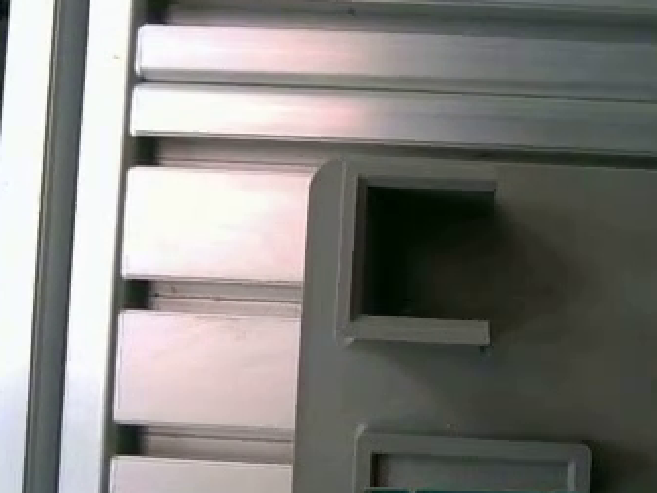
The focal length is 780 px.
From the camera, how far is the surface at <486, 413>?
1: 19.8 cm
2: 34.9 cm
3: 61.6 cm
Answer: 1
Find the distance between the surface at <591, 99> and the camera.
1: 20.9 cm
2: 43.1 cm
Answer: 1
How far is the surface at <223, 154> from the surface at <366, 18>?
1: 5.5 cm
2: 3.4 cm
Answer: 1
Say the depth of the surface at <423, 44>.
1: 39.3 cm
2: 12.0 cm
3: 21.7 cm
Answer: 3
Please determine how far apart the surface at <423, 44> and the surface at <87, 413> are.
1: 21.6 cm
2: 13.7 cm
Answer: 2
